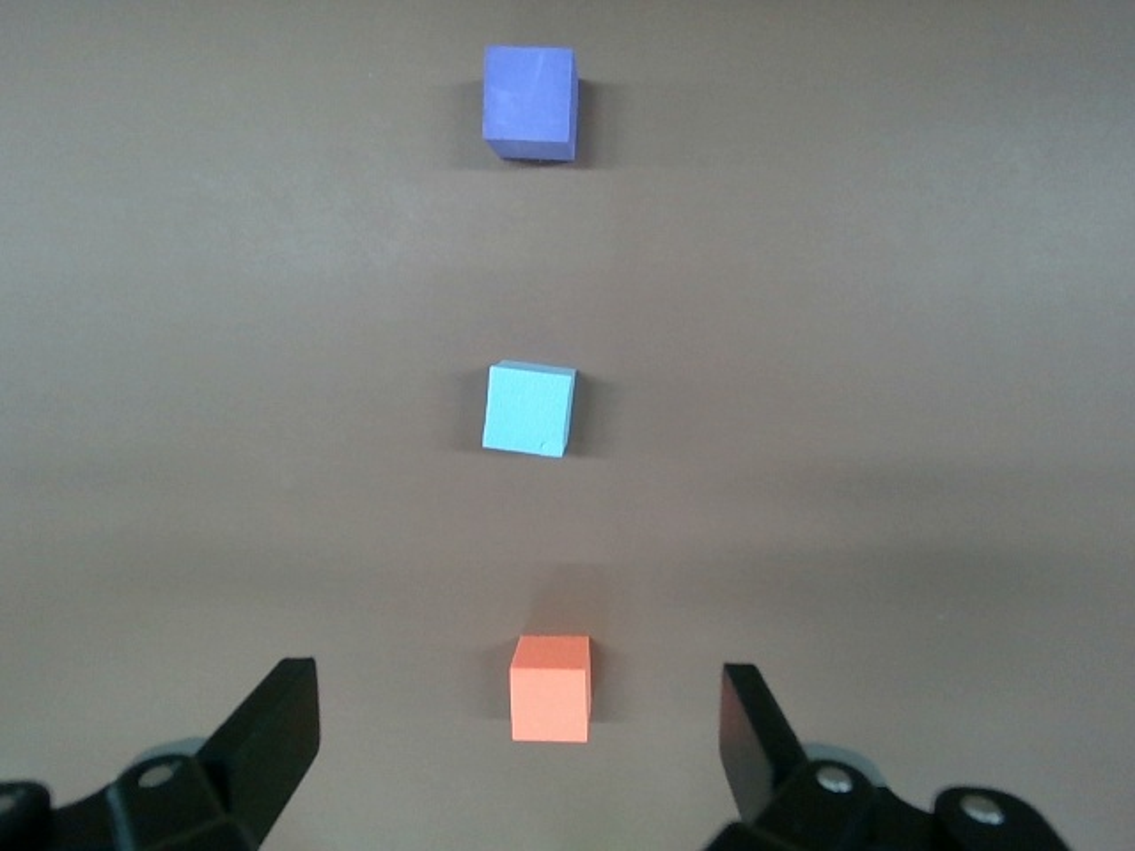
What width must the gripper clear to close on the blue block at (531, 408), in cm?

6.1 centimetres.

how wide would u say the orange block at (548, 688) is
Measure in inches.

2.5 inches.

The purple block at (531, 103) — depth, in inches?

18.1 inches.

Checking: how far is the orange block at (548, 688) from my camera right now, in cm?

53.3 centimetres.

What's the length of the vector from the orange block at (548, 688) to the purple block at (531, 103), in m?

0.428 metres.

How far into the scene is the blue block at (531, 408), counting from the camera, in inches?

19.0 inches.

